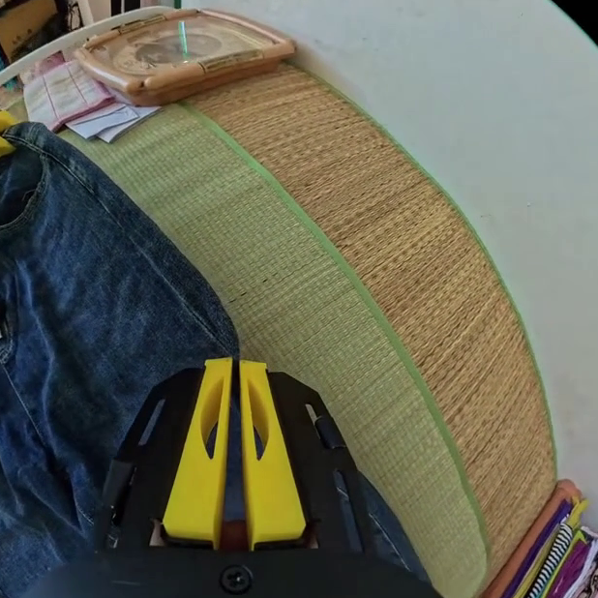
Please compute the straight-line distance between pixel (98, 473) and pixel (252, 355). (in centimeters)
23.2 cm

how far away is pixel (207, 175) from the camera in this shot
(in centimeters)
37.9 cm

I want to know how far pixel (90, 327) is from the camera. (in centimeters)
25.3 cm

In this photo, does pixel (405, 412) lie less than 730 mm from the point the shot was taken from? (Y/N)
Y

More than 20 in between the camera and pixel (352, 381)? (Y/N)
N

